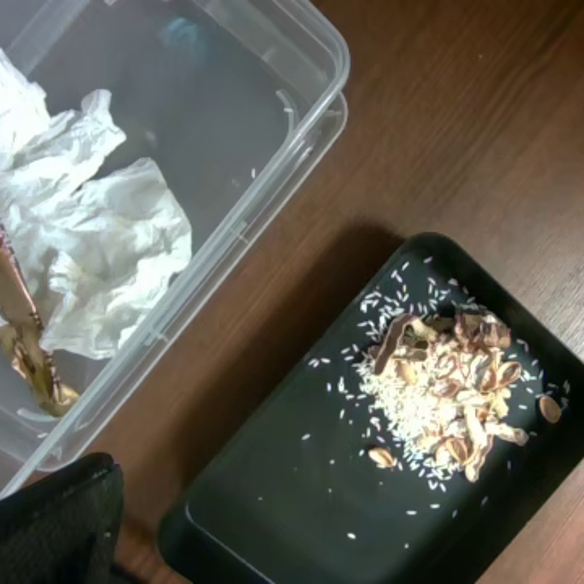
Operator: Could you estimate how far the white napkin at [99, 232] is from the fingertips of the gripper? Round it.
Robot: 12 inches
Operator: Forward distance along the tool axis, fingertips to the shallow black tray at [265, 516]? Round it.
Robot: 8 inches
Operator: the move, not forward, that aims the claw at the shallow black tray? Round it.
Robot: 3 inches left; 9 inches down
